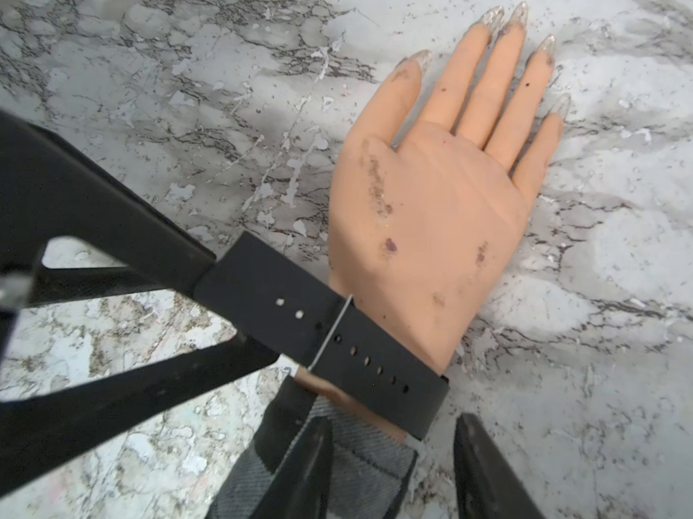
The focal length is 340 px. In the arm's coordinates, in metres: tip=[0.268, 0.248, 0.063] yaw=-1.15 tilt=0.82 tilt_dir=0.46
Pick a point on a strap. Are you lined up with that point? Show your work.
Strap: pixel (309, 324)
Spot straight below the gripper: (387, 432)
Error right in the picture: about -0.020 m
Error up in the picture: about 0.026 m
Picture right, in the arm's axes = (cos(yaw), sin(yaw)) = (cos(-1.15), sin(-1.15)) = (0.408, -0.913)
Picture up, in the arm's axes = (-sin(yaw), cos(yaw)) = (0.913, 0.408)
Move = error right * picture right + error up * picture up = -0.020 * (0.408, -0.913) + 0.026 * (0.913, 0.408) = (0.016, 0.029) m
Target = tip + move = (0.268, 0.248) + (0.016, 0.029) = (0.284, 0.277) m
Distance to move = sqrt(0.016^2 + 0.029^2) = 0.033 m
Lined up (within 0.02 m)? 0.033 >= 0.02, so no
